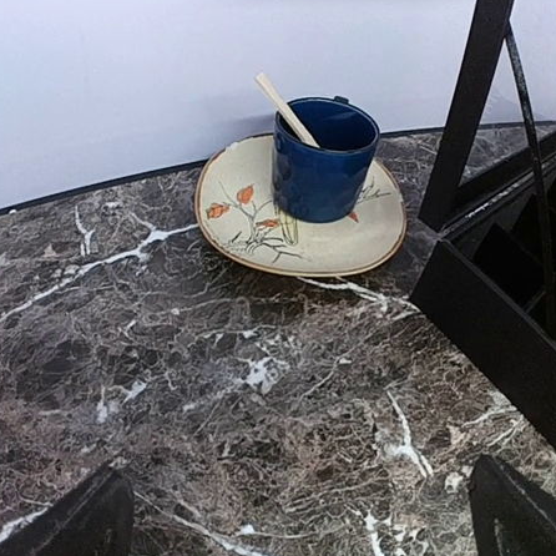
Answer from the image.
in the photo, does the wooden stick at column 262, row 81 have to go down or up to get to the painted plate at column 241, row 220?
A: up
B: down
B
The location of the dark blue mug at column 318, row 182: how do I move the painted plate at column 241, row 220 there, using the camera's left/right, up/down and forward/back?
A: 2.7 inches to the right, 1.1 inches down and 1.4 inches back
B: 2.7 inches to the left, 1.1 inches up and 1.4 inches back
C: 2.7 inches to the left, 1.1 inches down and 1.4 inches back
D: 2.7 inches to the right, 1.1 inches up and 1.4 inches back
D
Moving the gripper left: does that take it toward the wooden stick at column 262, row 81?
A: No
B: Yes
B
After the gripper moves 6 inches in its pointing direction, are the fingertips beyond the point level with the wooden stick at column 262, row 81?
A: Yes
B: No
B
